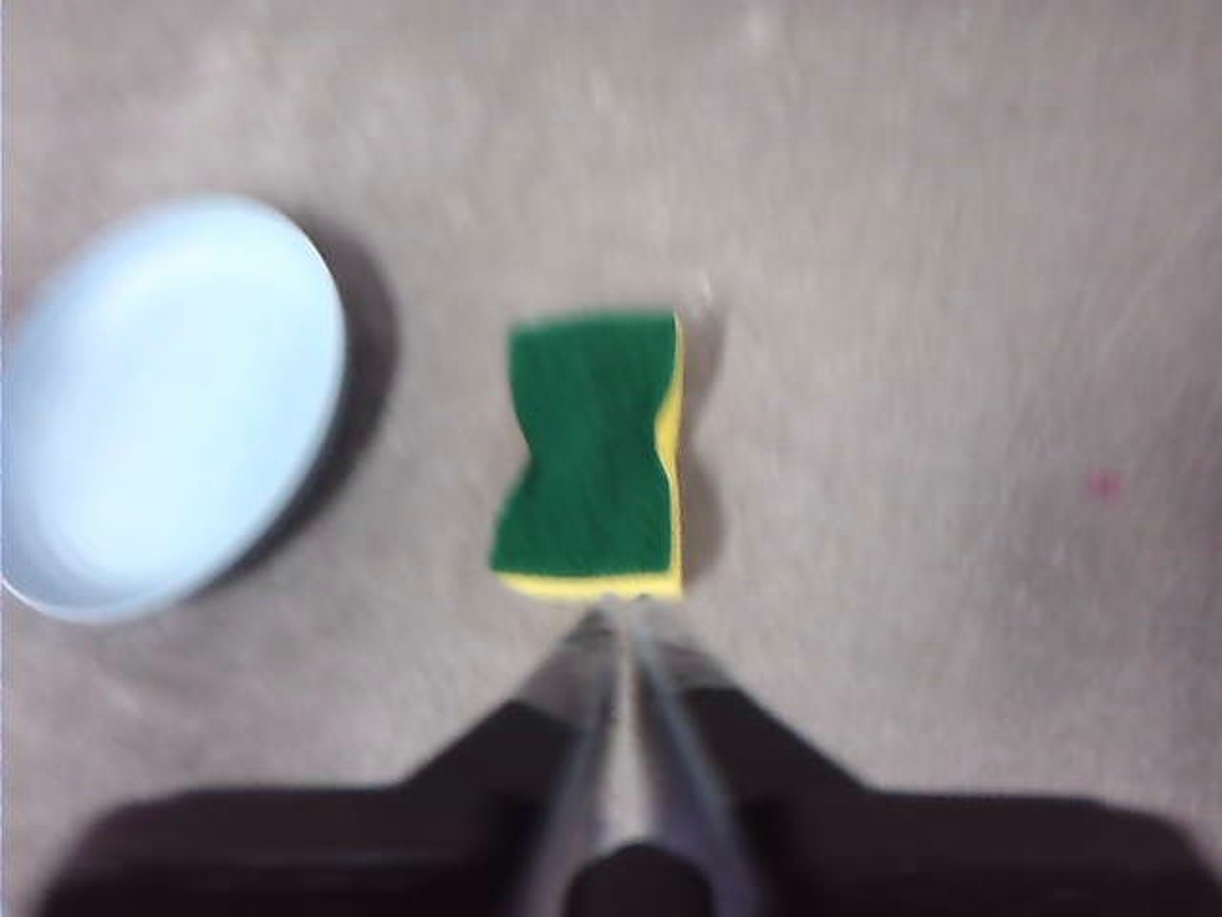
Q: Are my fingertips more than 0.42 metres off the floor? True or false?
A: False.
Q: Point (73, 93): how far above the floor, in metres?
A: 0.000
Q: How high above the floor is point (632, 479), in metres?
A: 0.032
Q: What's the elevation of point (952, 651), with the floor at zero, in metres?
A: 0.000
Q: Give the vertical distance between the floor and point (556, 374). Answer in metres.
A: 0.032
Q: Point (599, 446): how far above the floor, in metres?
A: 0.033
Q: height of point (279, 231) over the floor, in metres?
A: 0.021
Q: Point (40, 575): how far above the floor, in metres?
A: 0.024
